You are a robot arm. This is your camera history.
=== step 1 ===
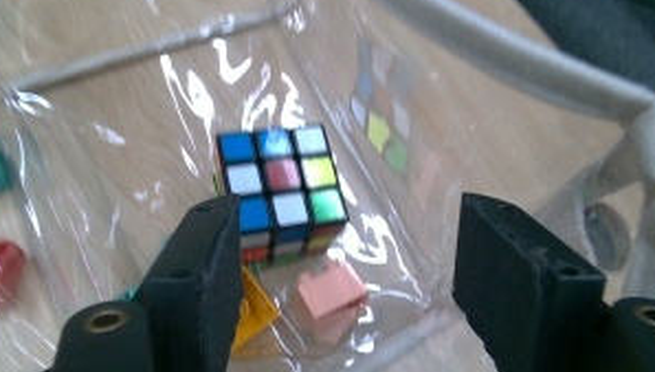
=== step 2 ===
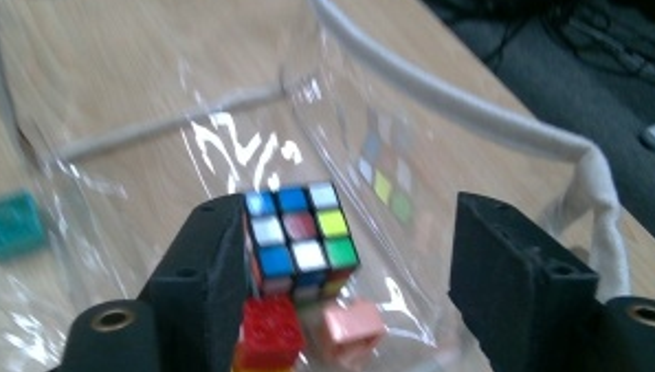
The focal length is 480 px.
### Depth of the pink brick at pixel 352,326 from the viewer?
approx. 265 millimeters

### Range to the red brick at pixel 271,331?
approx. 242 millimeters

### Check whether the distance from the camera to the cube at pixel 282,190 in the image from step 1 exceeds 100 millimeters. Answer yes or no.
yes

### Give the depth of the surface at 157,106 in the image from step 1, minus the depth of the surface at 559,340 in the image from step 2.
227 millimeters

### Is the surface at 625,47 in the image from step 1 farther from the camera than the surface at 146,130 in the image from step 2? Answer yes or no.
yes

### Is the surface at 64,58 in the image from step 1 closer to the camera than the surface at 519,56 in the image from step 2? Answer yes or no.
yes

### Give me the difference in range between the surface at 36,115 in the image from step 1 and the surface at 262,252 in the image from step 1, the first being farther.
approx. 39 millimeters

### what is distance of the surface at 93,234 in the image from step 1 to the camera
approx. 257 millimeters

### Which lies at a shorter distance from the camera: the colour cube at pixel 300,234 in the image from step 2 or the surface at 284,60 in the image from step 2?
the colour cube at pixel 300,234 in the image from step 2

